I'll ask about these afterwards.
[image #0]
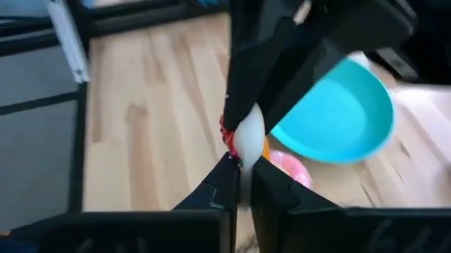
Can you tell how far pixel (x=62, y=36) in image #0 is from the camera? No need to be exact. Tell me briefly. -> That's 380 mm.
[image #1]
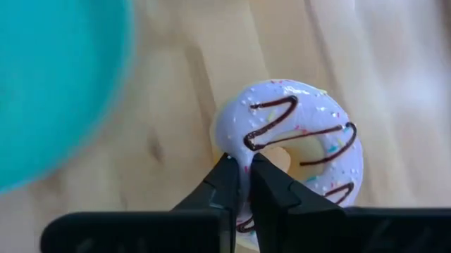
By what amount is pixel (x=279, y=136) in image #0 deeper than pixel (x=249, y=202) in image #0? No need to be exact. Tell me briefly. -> 223 mm farther.
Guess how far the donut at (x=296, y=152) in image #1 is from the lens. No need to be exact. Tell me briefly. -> Maybe 111 mm.
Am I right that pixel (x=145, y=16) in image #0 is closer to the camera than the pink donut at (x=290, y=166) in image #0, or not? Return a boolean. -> false
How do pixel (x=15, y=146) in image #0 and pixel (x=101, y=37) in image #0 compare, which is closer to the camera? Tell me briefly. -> The closer one is pixel (x=15, y=146) in image #0.
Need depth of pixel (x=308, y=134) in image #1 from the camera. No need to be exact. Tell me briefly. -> Depth: 102 mm.
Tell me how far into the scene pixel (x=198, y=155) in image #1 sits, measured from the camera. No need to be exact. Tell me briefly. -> It's about 154 mm away.
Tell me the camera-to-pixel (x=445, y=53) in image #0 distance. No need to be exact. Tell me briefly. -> It's 116 mm away.
